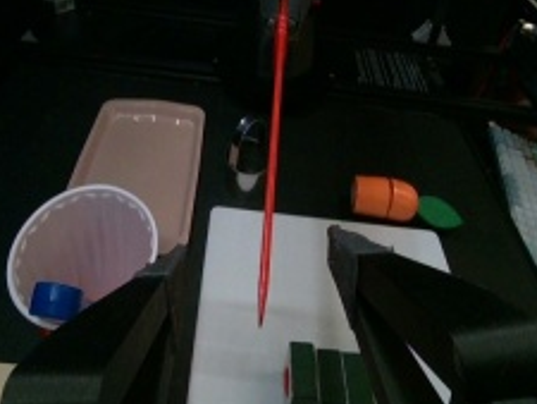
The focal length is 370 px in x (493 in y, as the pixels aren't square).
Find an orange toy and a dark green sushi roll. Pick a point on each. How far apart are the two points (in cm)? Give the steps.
Orange toy: at (383, 197), depth ~ 48.6 cm
Dark green sushi roll: at (335, 383), depth ~ 31.5 cm
Gap across the image ~ 15.8 cm
Depth gap = 48.6 - 31.5 = 17.1 cm
Distance = sqrt(gap across the image**2 + depth gap**2) = sqrt(15.8**2 + 17.1**2) = 23.3 cm
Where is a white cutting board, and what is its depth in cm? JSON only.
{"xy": [232, 268], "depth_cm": 42.9}
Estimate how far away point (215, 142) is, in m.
0.568
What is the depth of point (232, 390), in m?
0.351
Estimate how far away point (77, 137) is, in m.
0.546
